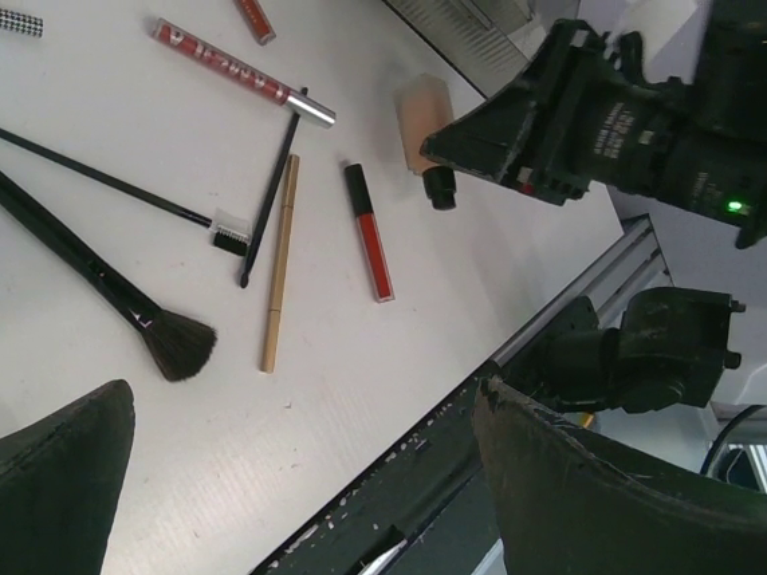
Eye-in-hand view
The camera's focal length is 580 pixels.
### How far to the side of the end effector does the thin brush seen at x=177, y=338 lie? No need to be exact. Write numbers in words.
three inches left

### The tan pencil closer than 6 inches to the fingertips? Write 1 for yes and 0 for no.
0

### Approach-axis distance from fingertips to the thin brush seen at x=177, y=338, please. No need to be exact. Write numbers in words.
five inches

### Determine if the end effector, advanced 22 inches along its pointing direction, would still be short of the red lip tube seen at x=354, y=174. Write 1 for yes and 0 for no.
0

